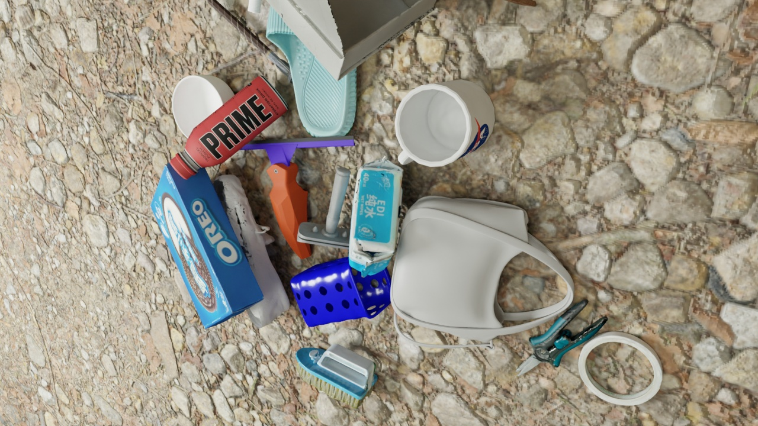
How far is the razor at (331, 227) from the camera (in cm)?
75.1
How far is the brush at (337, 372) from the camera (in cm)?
85.0
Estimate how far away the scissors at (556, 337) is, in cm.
68.3
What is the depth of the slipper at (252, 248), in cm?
85.4
